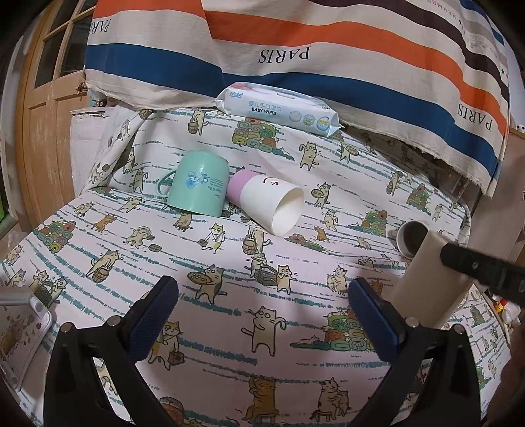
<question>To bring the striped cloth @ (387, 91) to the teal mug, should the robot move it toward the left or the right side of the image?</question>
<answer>left</answer>
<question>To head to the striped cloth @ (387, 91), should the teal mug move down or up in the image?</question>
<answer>up</answer>
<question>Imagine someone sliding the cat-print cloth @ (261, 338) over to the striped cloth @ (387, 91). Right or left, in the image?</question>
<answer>right</answer>
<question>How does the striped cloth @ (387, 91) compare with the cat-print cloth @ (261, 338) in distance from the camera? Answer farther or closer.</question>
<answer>farther</answer>
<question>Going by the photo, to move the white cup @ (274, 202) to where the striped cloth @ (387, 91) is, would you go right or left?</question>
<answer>right</answer>
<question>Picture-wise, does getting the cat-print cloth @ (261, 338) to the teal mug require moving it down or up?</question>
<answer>up</answer>
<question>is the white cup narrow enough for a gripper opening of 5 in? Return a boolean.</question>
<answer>true</answer>
